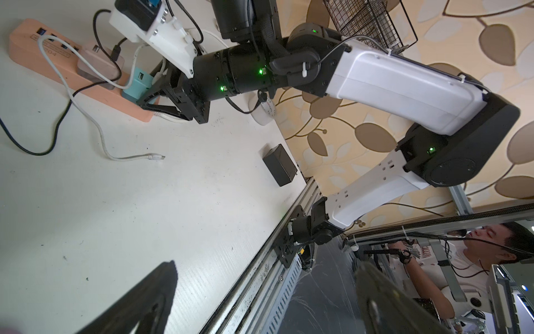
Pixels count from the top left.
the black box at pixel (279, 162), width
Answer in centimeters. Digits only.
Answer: 7.4
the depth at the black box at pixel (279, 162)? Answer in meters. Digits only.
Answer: 0.539
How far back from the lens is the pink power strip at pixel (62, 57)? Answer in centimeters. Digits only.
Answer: 24.5
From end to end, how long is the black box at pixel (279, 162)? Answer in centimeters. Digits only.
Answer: 10.6
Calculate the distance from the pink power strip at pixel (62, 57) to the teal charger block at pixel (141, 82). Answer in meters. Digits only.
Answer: 0.090
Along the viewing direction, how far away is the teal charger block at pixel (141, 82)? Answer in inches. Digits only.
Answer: 11.1
